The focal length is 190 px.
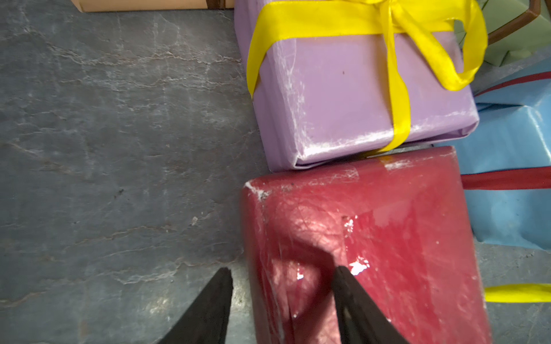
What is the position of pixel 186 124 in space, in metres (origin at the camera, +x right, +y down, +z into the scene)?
(-0.071, -0.033, 0.150)

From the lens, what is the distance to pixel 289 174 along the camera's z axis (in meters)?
0.097

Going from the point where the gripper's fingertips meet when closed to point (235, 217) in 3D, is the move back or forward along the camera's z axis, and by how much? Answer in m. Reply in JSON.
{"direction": "forward", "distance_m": 0.059}

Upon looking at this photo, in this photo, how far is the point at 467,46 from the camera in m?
0.117

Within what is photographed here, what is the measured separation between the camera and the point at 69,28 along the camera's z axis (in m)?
0.135

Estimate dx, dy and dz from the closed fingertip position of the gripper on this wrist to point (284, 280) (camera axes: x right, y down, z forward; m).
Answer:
(0.003, -0.005, -0.011)

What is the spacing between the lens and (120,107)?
13.9cm

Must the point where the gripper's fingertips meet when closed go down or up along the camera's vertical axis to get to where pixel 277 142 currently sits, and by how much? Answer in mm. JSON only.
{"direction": "up", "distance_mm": 64}

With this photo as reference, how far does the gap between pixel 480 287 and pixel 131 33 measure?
287 millimetres

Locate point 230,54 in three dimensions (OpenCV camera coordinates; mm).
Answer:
(-40, -92, 165)

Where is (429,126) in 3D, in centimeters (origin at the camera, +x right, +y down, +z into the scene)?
(8.9, -2.4, 11.3)

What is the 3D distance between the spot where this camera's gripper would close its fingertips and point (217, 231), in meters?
0.072

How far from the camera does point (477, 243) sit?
227 millimetres

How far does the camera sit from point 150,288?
134mm

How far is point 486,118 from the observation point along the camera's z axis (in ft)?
0.560

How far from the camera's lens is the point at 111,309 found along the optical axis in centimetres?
12.7

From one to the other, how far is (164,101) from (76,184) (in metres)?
0.077

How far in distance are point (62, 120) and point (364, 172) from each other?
194mm

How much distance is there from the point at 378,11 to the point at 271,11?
0.199 feet

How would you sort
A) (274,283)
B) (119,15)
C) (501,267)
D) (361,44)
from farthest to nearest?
(501,267)
(119,15)
(361,44)
(274,283)

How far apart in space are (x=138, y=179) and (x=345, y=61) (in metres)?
0.152

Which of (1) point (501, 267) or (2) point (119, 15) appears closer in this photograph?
(2) point (119, 15)

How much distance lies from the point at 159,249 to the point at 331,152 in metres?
0.134

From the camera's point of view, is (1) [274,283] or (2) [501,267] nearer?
(1) [274,283]

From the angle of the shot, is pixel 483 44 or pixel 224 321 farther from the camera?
pixel 483 44

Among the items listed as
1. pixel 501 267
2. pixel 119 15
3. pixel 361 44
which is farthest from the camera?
pixel 501 267

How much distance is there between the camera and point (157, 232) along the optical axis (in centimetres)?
13.8
